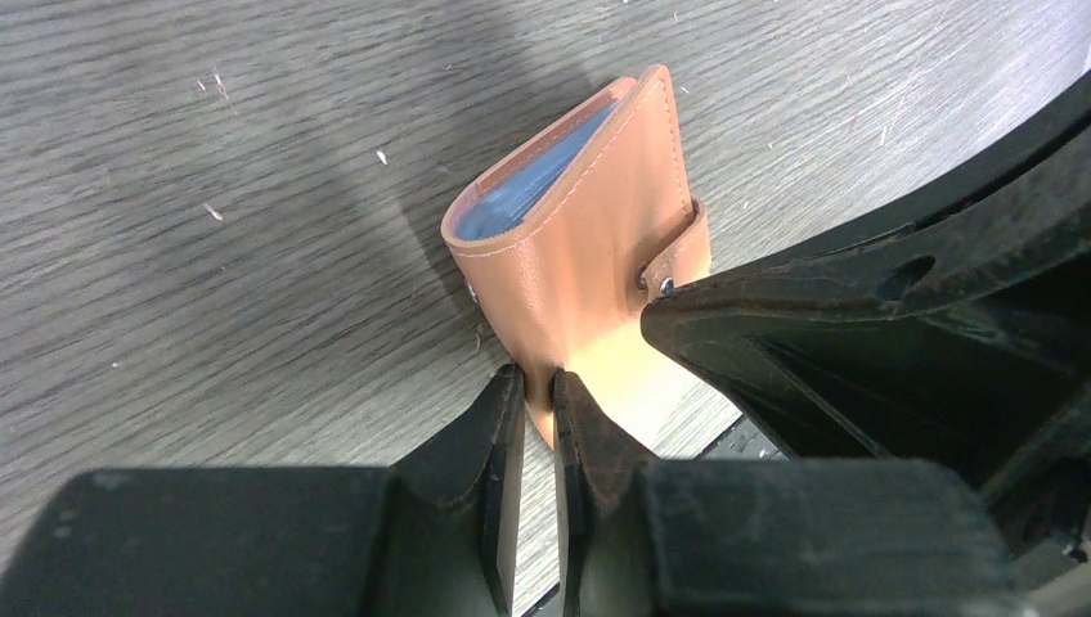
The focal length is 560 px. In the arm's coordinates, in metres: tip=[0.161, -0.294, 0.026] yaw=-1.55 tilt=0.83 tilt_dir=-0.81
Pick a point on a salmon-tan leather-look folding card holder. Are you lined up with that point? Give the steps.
Salmon-tan leather-look folding card holder: at (578, 224)
Going straight down, the gripper lands at: (502, 359)
Gap right in the picture ~ 0.003 m
Gap up in the picture ~ 0.043 m
Picture right, in the arm's axes = (cos(yaw), sin(yaw)) = (cos(-1.55), sin(-1.55)) = (0.021, -1.000)
Picture up, in the arm's axes = (-sin(yaw), cos(yaw)) = (1.000, 0.021)
Move = gap right * picture right + gap up * picture up = 0.003 * (0.021, -1.000) + 0.043 * (1.000, 0.021) = (0.043, -0.002) m
New position = tip + move = (0.161, -0.294) + (0.043, -0.002) = (0.204, -0.296) m
Distance to move = sqrt(0.043**2 + (-0.002)**2) = 0.043 m
Lined up (within 0.02 m)? 0.043 >= 0.02, so no
